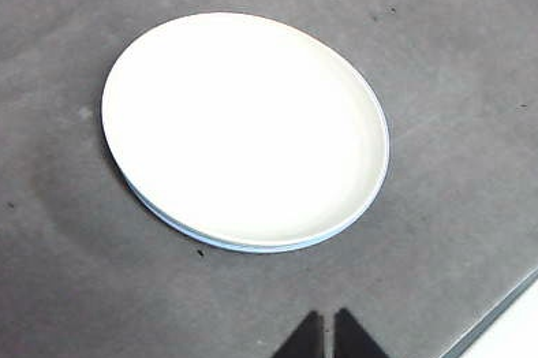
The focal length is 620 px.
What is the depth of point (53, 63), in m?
0.465
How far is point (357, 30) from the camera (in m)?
0.552
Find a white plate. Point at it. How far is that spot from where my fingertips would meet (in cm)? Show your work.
Where the fingertips would meet: pixel (334, 328), depth ≈ 12.3 cm
White plate: pixel (245, 129), depth ≈ 46.5 cm
Ahead = object depth - fingertip depth = 46.5 - 12.3 = 34.2 cm
Right of the fingertips ≈ -6.5 cm
Down from the fingertips ≈ -6.8 cm
Distance = sqrt(ahead^2 + right^2 + down^2) = sqrt(34.2^2 + (-6.5)^2 + (-6.8)^2) = 35.5 cm
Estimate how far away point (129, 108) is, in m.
0.442
